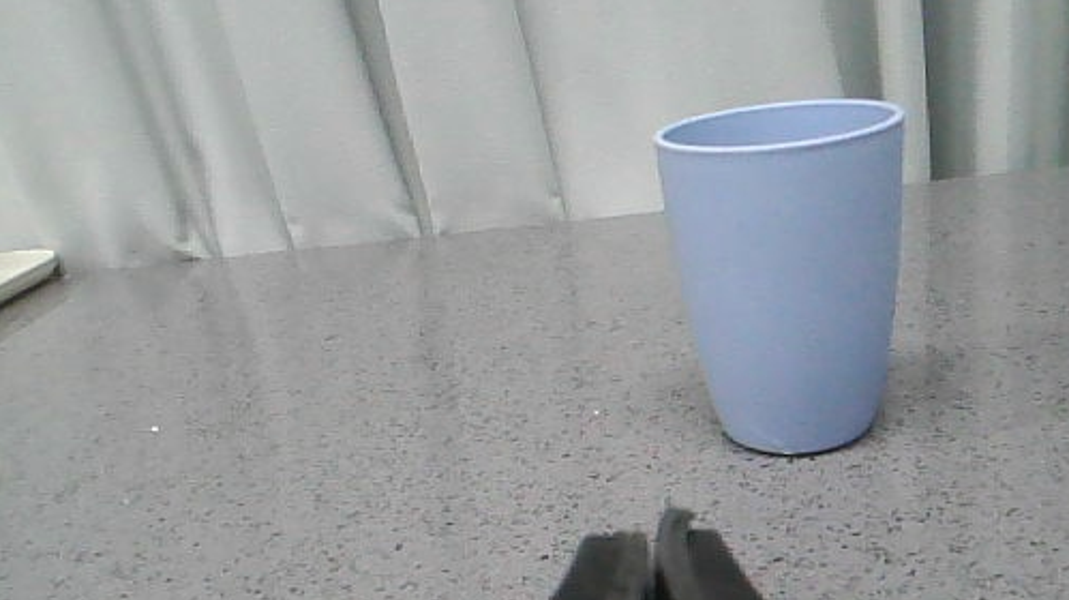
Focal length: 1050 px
Is the breadth of the blue cup smaller than 10 centimetres? Return a boolean.
=> True
I need the length of the blue cup. Answer in cm. Use a full sentence.
=> The longest measurement of the blue cup is around 12.1 centimetres.
What distance separates the blue cup from the camera, in cm? Use a full sentence.
=> The range from the camera to the blue cup is 30.1 centimetres.
